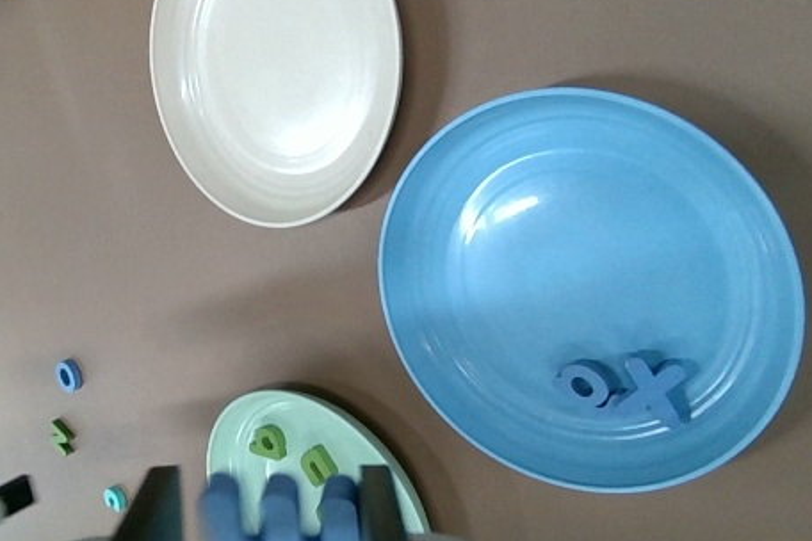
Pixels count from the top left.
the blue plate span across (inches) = 7.7
